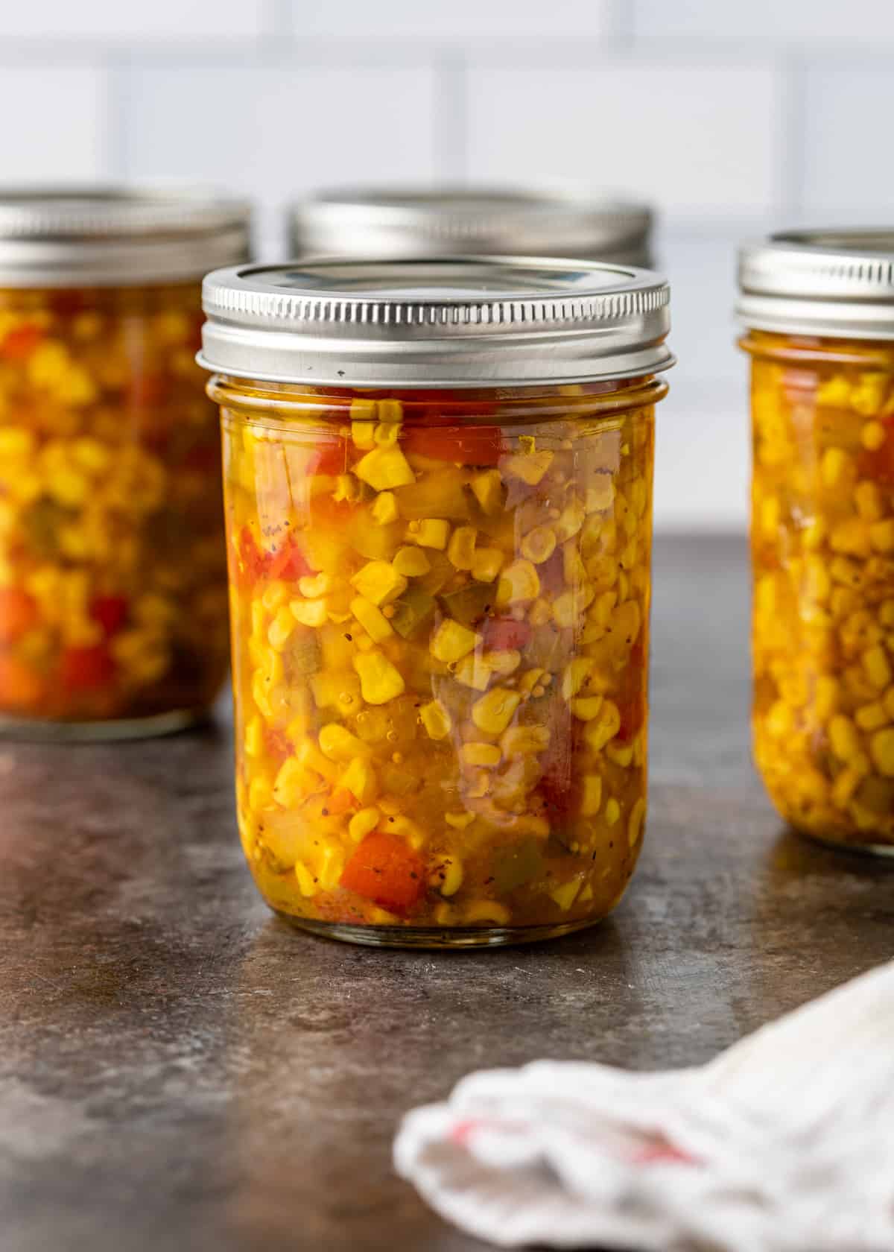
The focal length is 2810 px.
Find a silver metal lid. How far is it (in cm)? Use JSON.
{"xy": [435, 320], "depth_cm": 53.4}
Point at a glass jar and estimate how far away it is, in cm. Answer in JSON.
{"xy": [439, 586], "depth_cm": 54.2}
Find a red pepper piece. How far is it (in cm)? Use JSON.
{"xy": [456, 443], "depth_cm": 53.9}
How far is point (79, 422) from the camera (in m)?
0.701
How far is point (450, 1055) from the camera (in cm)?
52.2
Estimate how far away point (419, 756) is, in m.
0.551
